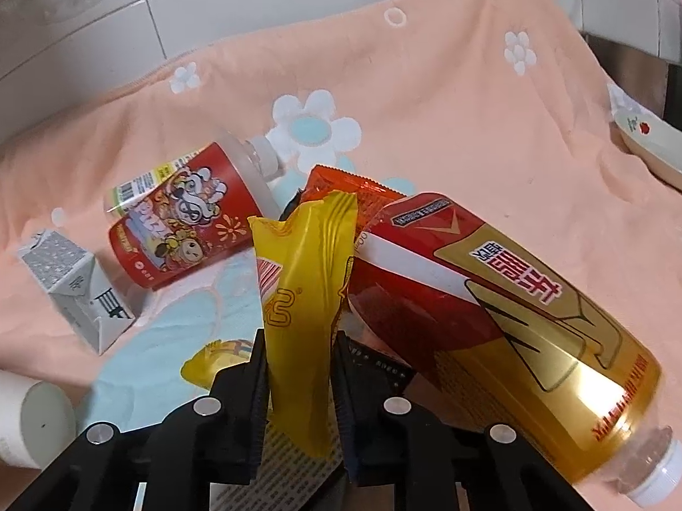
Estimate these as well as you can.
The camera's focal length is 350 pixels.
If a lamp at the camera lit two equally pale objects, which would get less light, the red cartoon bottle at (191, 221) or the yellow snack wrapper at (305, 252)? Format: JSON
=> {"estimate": "the red cartoon bottle"}
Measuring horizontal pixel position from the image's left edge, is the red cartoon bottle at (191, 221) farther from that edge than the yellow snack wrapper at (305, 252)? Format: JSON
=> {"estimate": "no"}
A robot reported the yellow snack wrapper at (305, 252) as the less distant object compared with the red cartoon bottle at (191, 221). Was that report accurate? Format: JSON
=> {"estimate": "yes"}
